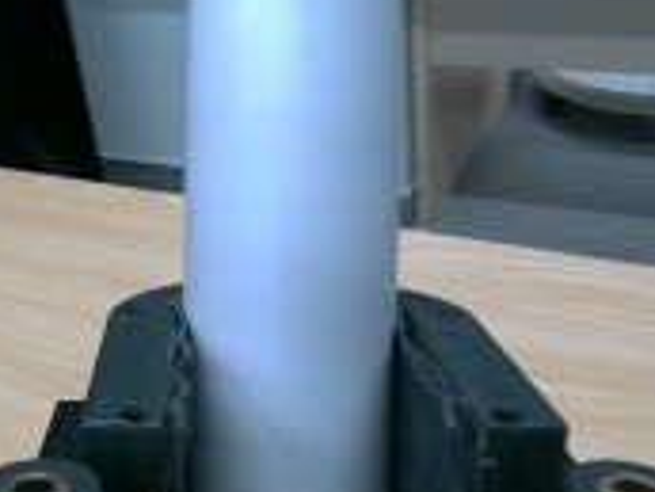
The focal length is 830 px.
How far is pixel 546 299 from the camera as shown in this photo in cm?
43.4

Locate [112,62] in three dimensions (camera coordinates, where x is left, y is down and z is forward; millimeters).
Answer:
(416, -351, 1577)

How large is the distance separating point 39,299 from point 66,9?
1.09 m

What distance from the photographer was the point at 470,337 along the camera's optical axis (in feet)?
0.31

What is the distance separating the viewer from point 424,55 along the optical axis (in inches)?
56.66

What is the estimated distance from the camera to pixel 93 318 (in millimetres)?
449

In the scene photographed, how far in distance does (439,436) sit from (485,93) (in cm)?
182.6

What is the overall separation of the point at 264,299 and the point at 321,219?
0.41 inches

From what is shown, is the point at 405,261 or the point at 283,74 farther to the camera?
the point at 405,261

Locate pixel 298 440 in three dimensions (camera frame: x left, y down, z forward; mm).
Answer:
(3, 21, 89)

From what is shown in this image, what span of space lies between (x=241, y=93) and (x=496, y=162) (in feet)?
5.80

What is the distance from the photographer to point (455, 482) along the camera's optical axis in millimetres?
78

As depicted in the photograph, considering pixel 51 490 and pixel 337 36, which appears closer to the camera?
pixel 51 490

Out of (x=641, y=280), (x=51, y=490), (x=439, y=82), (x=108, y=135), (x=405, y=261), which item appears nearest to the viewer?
(x=51, y=490)

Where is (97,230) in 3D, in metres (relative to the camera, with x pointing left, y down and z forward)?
(0.152, -0.010, 0.532)

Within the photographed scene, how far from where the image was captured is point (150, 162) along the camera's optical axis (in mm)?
1694

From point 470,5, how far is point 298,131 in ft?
4.43

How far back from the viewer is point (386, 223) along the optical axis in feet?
0.31

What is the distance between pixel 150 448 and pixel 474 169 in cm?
175.7

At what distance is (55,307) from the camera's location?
1.513ft

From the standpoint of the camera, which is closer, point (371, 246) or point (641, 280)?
point (371, 246)

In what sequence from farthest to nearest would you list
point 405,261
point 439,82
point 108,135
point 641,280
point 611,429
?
point 108,135 > point 439,82 > point 405,261 > point 641,280 > point 611,429

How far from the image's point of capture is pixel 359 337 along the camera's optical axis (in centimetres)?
9.2
